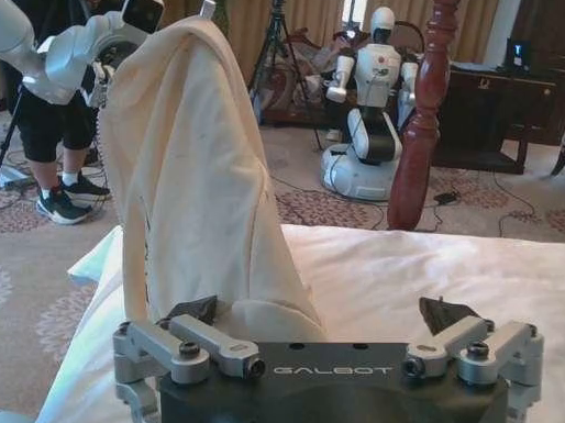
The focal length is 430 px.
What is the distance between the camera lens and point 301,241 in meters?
0.940

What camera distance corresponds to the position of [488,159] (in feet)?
12.075

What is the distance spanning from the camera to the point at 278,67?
12.666 feet

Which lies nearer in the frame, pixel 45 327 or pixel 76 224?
pixel 45 327

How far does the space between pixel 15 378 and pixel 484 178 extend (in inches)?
130.79

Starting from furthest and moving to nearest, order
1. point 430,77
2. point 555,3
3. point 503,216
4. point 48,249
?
1. point 555,3
2. point 503,216
3. point 48,249
4. point 430,77

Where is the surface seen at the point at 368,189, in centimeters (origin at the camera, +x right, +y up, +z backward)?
(52.9, 13.5, -262.5)

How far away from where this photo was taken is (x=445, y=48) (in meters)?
0.982

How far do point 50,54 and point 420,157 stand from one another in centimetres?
83.6

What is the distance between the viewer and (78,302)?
157.9 centimetres

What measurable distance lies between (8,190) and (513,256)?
242.6cm

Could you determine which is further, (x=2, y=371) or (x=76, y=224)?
(x=76, y=224)

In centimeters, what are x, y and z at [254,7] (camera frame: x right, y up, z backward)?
(-30.0, 219.6, -458.4)

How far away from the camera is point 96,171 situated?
2.645 meters

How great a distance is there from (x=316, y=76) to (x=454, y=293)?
319.6 cm

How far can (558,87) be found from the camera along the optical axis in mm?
4472

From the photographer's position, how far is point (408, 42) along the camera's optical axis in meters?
4.576

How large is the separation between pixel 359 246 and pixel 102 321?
52.9cm

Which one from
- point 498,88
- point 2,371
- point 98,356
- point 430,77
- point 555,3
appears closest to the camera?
point 98,356

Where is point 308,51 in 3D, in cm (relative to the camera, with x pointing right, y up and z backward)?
(26.8, 166.0, -441.1)

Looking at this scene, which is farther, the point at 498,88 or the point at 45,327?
the point at 498,88

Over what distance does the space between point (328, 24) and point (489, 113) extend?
83.78 inches

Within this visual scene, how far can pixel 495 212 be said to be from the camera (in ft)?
9.272
